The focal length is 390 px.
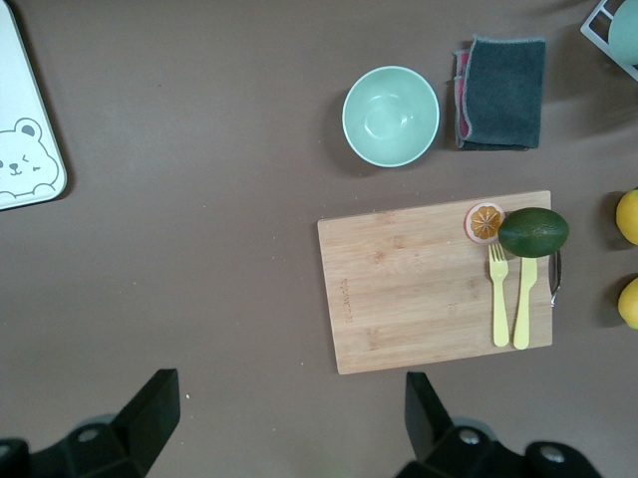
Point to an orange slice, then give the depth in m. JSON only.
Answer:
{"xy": [484, 221], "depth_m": 0.537}

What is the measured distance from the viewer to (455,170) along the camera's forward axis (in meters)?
0.54

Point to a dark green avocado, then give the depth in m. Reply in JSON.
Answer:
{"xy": [532, 231], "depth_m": 0.487}

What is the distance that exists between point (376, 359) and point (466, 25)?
0.48m

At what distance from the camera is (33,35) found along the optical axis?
499mm

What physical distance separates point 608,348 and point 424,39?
54.4 cm

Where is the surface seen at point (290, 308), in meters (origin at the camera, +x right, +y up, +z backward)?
(-0.046, -0.101, -0.576)

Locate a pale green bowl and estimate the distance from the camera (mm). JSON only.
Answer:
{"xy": [391, 117], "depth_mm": 512}

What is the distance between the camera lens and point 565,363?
60.1cm

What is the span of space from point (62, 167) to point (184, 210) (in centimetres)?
17.4

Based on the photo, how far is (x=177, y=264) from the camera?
561 mm

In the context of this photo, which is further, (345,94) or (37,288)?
(37,288)

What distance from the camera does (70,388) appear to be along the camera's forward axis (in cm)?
59.6

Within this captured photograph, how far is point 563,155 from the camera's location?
539 millimetres

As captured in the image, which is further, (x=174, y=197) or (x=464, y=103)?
(x=174, y=197)

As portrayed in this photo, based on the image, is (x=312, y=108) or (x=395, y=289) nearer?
(x=312, y=108)

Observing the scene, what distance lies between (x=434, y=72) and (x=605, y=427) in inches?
24.69

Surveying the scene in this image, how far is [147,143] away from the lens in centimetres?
52.7

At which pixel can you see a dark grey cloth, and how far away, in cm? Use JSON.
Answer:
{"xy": [501, 92], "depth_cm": 50.6}

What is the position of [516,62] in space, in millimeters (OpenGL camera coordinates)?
(257, 235, -502)

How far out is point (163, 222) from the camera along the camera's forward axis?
0.55m
